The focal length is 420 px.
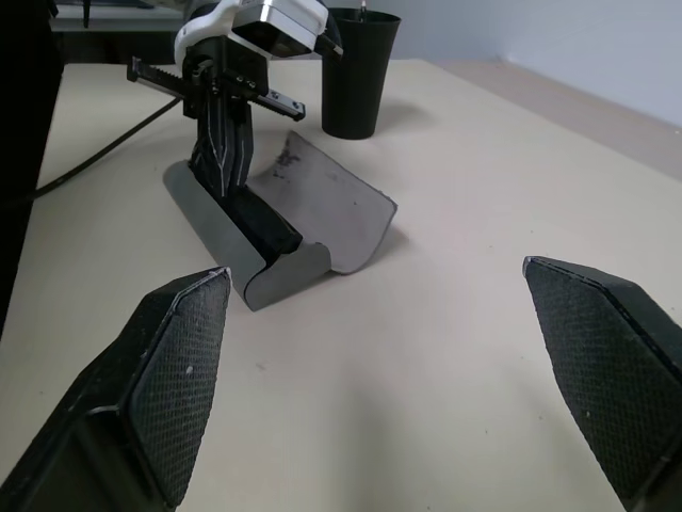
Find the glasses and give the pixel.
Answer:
[258, 226]

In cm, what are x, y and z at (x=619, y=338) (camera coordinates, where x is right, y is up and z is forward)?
(4.6, -1.3, 6.8)

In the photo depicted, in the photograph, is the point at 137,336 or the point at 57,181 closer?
the point at 137,336

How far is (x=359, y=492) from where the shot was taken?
16.8 cm

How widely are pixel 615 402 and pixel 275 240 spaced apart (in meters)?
0.193

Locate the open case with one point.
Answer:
(340, 213)

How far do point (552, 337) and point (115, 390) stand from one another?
0.083 metres

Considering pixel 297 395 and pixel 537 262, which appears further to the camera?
pixel 297 395

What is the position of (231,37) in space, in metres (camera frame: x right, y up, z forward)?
(-0.070, 0.146, 0.278)

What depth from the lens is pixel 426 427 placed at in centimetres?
19.2

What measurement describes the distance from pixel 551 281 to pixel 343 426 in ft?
0.430

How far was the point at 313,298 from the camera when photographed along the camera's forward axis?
0.848 feet

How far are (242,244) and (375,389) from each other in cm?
11.6

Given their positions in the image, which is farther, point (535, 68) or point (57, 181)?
point (535, 68)

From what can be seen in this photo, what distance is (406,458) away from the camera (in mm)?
181

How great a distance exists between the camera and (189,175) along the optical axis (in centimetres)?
31.5

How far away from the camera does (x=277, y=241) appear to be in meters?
0.240

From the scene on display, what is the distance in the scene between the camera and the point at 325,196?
323 mm

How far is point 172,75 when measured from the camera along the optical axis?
0.293 meters
